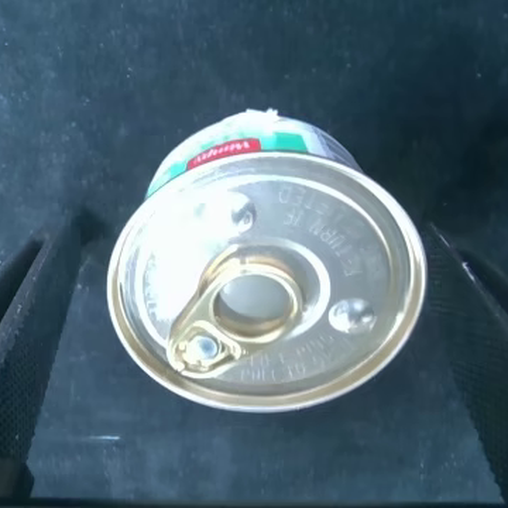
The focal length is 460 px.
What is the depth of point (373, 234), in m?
0.089
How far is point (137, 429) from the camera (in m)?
0.168
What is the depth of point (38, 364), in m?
0.098
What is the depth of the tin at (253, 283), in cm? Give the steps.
True size ~ 6.1 cm
Edge pixels: (156, 380), (363, 174)
Apparent size = sqrt((363 - 156)**2 + (380 - 174)**2) = 292 px
Depth = focal length * true size / apparent size = 460 * 6.1 / 292 = 9.6 cm
